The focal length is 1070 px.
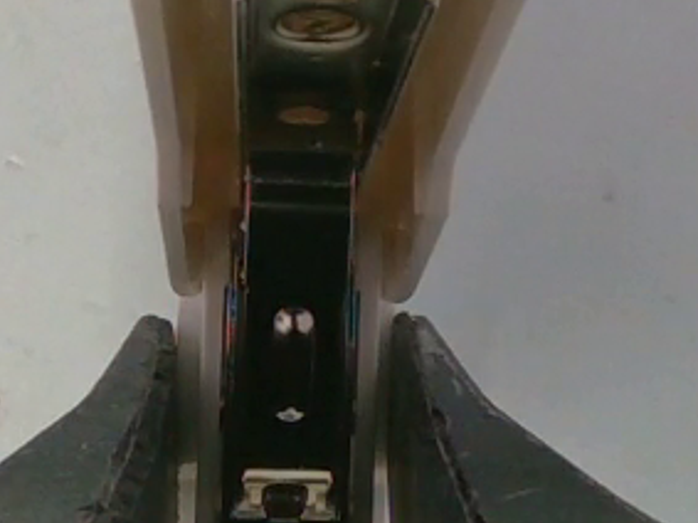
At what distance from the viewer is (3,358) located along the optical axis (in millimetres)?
180

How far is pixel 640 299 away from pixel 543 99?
3.9cm

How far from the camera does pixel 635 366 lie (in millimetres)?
184

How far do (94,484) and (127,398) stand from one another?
0.023 m

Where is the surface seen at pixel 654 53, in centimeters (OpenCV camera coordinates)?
(5.5, -3.8, 19.3)

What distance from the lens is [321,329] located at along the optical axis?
0.115 m

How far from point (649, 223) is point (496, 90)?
0.035m

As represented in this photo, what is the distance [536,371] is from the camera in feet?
0.601

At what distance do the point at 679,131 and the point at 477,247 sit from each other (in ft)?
0.139

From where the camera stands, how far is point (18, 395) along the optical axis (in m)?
0.179

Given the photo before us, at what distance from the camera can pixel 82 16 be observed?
0.623 feet

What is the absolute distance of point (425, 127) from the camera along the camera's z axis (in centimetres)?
10.1

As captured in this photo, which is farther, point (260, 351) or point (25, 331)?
point (25, 331)

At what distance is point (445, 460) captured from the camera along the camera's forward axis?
9.5 cm

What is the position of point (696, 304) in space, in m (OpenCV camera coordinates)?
(0.059, 0.007, 0.186)

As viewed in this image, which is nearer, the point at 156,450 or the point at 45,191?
the point at 156,450

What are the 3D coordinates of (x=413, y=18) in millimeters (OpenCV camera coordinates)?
(5, -21, 90)

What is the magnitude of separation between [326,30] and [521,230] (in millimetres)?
99

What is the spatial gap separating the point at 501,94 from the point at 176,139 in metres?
0.103

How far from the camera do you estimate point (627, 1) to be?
195 mm
